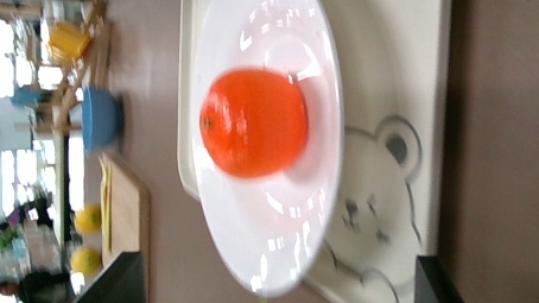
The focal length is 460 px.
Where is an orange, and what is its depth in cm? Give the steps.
Location: (254, 122)
Edge pixels: (254, 68), (254, 177)
Size in pixels = 177 - 68 = 109 px
Actual size ≈ 7.0 cm
Depth = focal length × actual size / size in pixels = 460 × 7.0 / 109 = 29.5 cm
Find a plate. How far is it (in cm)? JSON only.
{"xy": [277, 252], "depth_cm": 31.0}
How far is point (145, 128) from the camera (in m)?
0.709
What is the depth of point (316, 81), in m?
0.297
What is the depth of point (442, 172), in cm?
21.6
